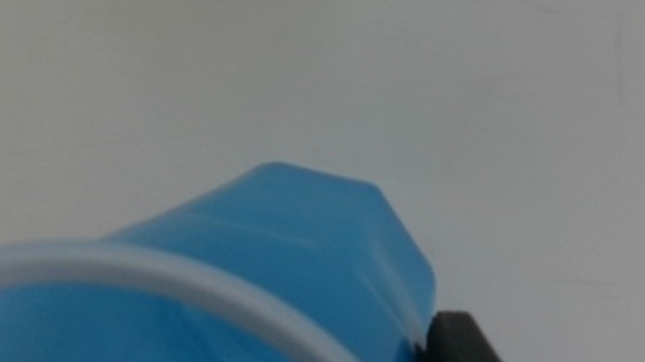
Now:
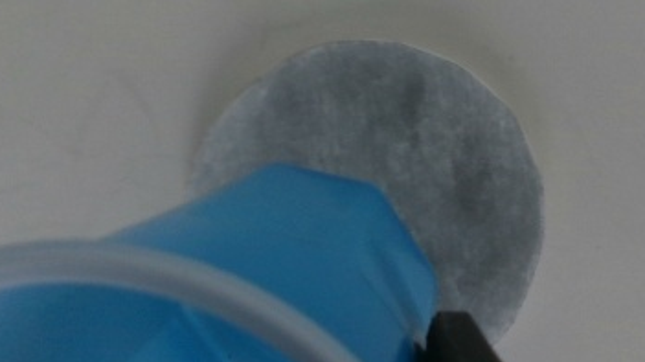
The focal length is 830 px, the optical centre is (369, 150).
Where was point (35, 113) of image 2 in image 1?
out of view
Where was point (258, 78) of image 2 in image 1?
out of view
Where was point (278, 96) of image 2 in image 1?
out of view
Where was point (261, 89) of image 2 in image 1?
out of view
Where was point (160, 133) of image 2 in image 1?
out of view
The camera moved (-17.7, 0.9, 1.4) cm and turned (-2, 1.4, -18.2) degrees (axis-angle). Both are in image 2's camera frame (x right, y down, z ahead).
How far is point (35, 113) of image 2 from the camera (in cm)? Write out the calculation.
In image 1: out of view, so can't triangulate
Depth ≈ 20.8 cm
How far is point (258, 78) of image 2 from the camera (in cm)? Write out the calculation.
In image 1: out of view, so can't triangulate
Depth ≈ 19.9 cm
